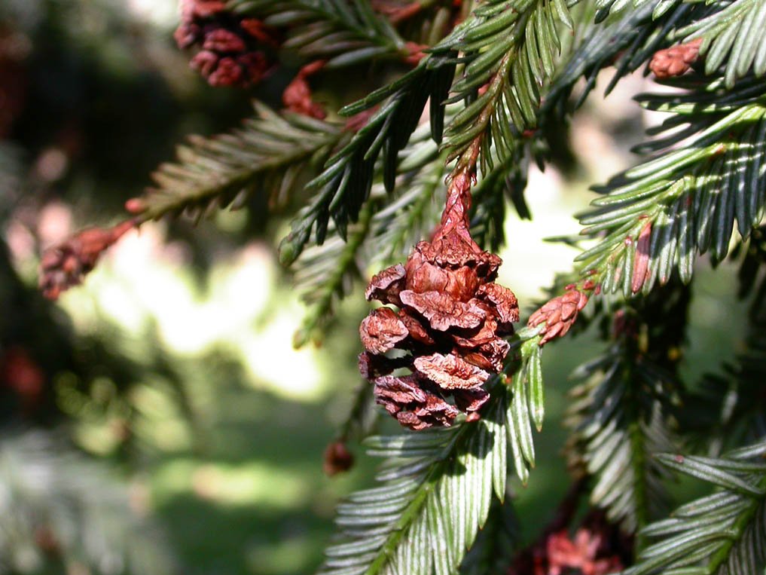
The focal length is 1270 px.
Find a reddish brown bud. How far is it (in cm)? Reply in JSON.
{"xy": [76, 258], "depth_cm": 17.2}
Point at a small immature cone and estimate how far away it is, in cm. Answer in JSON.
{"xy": [437, 324], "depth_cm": 13.3}
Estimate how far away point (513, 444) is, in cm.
14.6
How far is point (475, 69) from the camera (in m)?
0.14
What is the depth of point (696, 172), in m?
0.15
